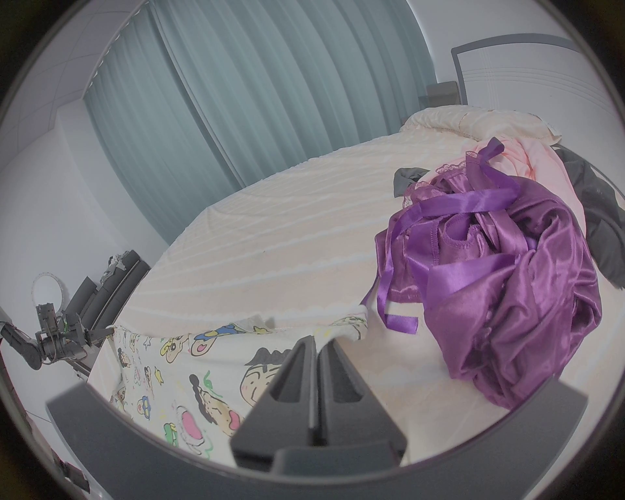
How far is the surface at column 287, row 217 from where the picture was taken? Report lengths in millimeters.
421 millimeters
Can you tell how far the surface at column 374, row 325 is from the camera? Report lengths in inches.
6.1 inches
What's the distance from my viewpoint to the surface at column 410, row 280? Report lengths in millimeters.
157 millimeters
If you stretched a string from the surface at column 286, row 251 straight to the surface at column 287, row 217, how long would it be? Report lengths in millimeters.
140 millimeters
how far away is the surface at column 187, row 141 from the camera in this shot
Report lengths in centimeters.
106.5 centimeters
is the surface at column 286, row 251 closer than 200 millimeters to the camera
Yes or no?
No
